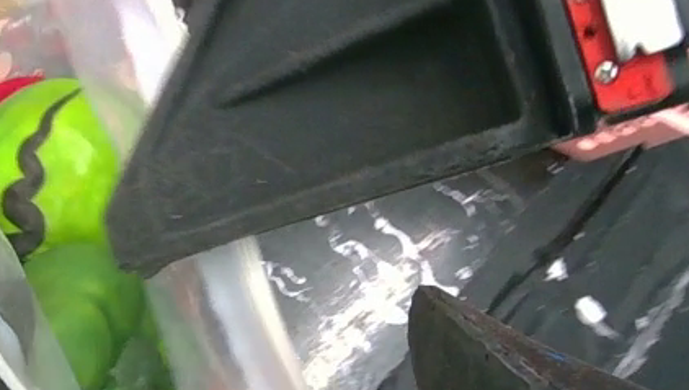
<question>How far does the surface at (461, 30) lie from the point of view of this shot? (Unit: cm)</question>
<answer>11.3 centimetres.</answer>
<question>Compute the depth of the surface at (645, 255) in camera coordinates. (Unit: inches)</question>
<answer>17.0 inches.</answer>
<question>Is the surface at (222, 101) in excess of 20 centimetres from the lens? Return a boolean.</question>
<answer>False</answer>
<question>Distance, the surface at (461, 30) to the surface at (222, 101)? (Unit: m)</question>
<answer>0.041 metres.</answer>
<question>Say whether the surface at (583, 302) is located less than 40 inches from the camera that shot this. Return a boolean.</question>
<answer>True</answer>
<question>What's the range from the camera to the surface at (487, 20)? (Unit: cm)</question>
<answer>10.5 centimetres.</answer>
